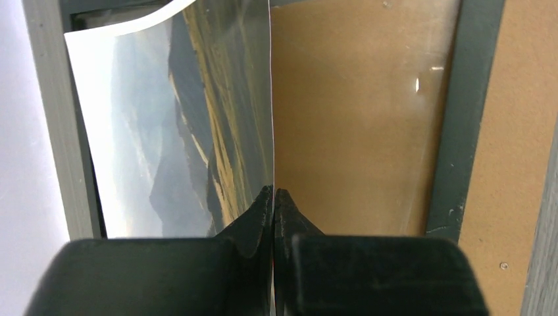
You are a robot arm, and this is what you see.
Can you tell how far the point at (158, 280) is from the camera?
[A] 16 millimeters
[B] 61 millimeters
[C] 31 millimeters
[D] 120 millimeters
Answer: C
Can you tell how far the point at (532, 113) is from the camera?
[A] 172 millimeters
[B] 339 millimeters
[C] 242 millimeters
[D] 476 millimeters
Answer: A
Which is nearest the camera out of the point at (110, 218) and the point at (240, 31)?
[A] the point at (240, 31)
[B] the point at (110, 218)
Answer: A
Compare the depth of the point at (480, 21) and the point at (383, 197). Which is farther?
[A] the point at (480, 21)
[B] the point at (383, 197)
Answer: B
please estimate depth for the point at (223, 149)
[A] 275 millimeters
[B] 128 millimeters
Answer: A
